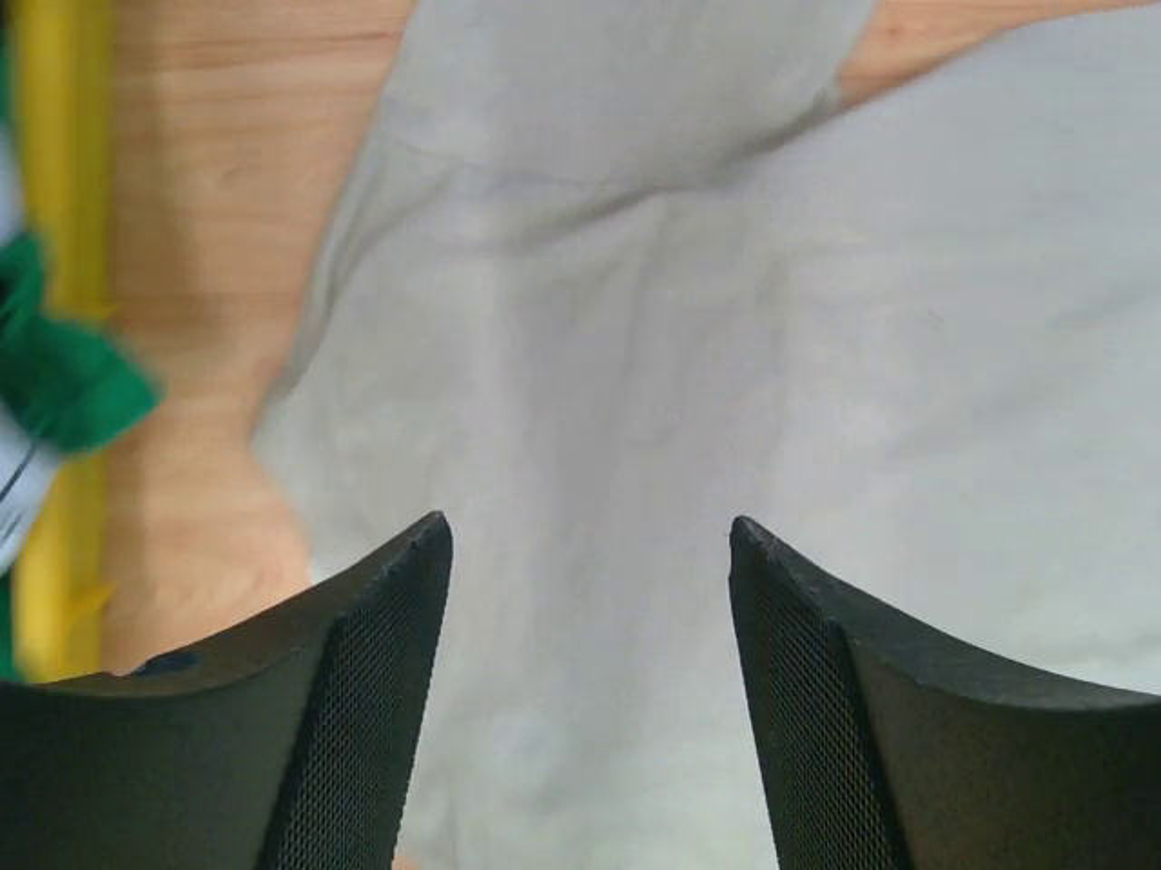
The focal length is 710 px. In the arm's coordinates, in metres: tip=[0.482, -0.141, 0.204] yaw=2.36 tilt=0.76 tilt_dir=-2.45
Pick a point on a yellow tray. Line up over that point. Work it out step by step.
Yellow tray: pixel (58, 35)
Where the gripper would land: (554, 441)
Error right in the picture ~ -0.169 m
Error up in the picture ~ 0.146 m
Picture right, in the arm's axes = (cos(yaw), sin(yaw)) = (cos(2.36), sin(2.36)) = (-0.710, 0.704)
Picture up, in the arm's axes = (-sin(yaw), cos(yaw)) = (-0.704, -0.710)
Move = error right * picture right + error up * picture up = -0.169 * (-0.710, 0.704) + 0.146 * (-0.704, -0.710) = (0.017, -0.223) m
Goal = tip + move = (0.482, -0.141) + (0.017, -0.223) = (0.499, -0.364) m
Length of the move = sqrt(0.017**2 + (-0.223)**2) = 0.224 m
Lined up to begin with (within 0.02 m)? 0.224 >= 0.02, so no
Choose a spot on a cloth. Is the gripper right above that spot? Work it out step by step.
Cloth: pixel (623, 316)
Where the gripper would land: (554, 441)
Error right in the picture ~ 0.031 m
Error up in the picture ~ 0.058 m
Picture right, in the arm's axes = (cos(yaw), sin(yaw)) = (cos(2.36), sin(2.36)) = (-0.710, 0.704)
Picture up, in the arm's axes = (-sin(yaw), cos(yaw)) = (-0.704, -0.710)
Move = error right * picture right + error up * picture up = 0.031 * (-0.710, 0.704) + 0.058 * (-0.704, -0.710) = (-0.063, -0.019) m
Goal = tip + move = (0.482, -0.141) + (-0.063, -0.019) = (0.419, -0.160) m
Length of the move = sqrt((-0.063)**2 + (-0.019)**2) = 0.066 m
Lined up (within 0.02 m)? 0.066 >= 0.02, so no
